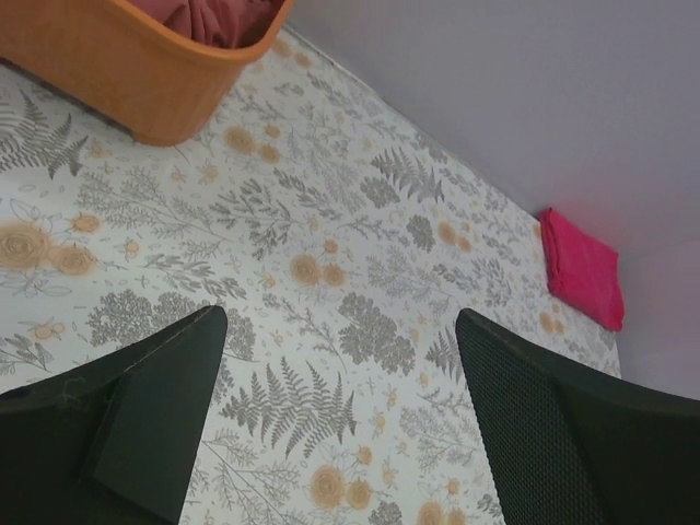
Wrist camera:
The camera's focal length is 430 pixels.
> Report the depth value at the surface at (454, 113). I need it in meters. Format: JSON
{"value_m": 0.742}
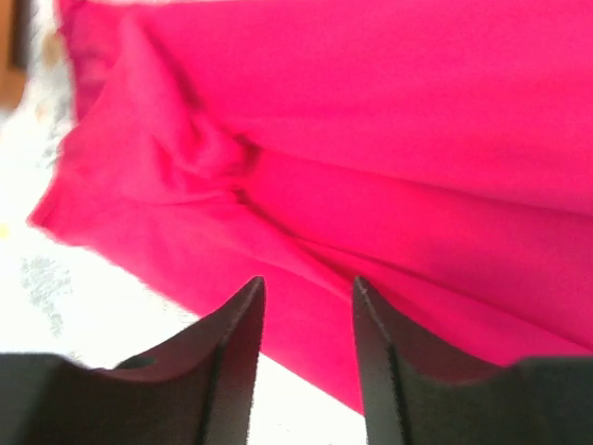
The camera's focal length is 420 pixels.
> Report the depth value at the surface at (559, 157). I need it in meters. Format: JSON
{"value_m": 0.166}
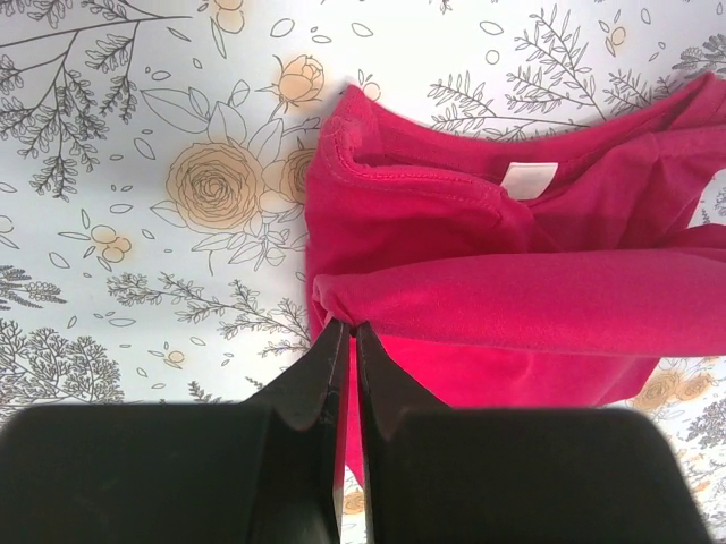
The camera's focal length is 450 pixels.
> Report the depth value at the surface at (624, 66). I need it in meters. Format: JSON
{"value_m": 0.206}
